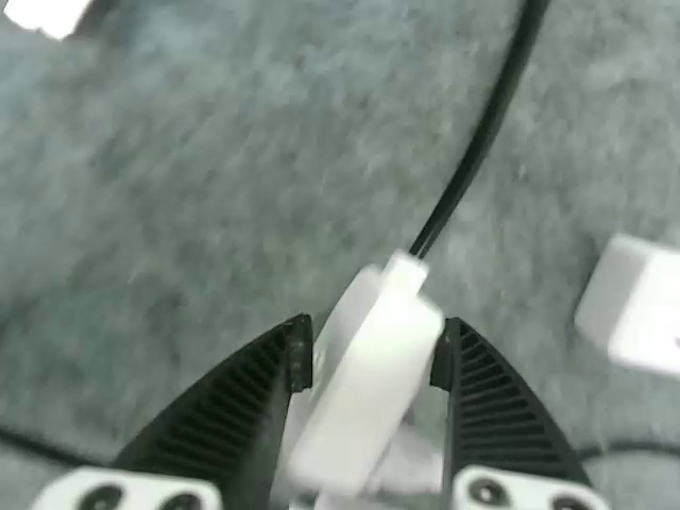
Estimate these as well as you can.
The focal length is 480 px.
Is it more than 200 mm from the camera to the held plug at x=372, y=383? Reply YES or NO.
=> NO
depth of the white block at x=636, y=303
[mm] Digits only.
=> 121
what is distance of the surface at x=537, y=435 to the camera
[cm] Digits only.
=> 8.9
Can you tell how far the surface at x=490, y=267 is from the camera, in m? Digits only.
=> 0.137
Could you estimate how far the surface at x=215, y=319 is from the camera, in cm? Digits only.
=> 13.3
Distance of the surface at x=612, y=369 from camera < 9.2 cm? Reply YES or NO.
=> NO
